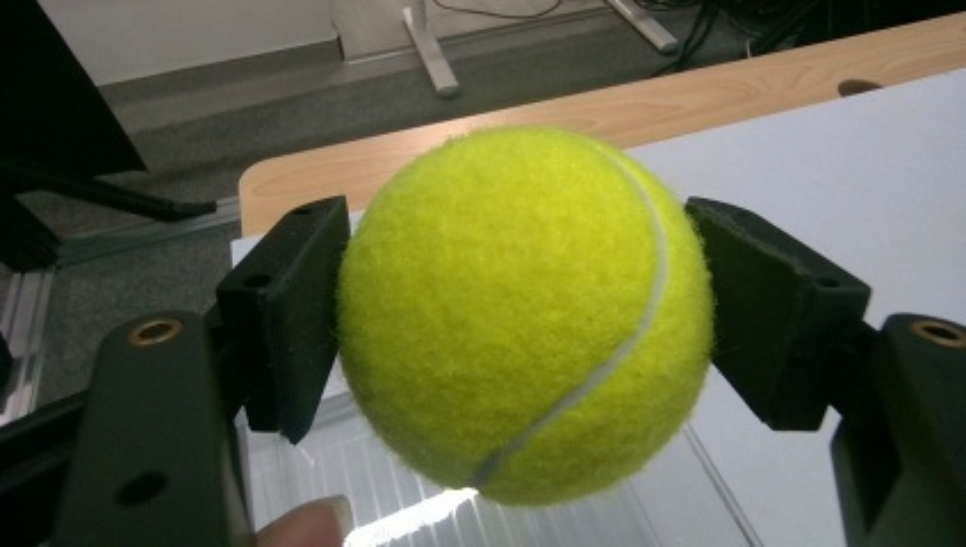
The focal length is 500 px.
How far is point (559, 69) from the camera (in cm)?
169.6
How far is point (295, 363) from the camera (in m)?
0.081
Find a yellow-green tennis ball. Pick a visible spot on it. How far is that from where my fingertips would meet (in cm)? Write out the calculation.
Where the fingertips would meet: at (504, 252), depth ~ 10.8 cm
Yellow-green tennis ball: at (525, 290), depth ~ 7.7 cm
Ahead = object depth - fingertip depth = 7.7 - 10.8 = -3.1 cm
Right of the fingertips ~ 0.2 cm
Down from the fingertips ~ 0.7 cm
Total distance = sqrt(ahead**2 + right**2 + down**2) = sqrt((-3.1)**2 + 0.2**2 + 0.7**2) = 3.2 cm
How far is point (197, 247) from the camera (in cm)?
122.1
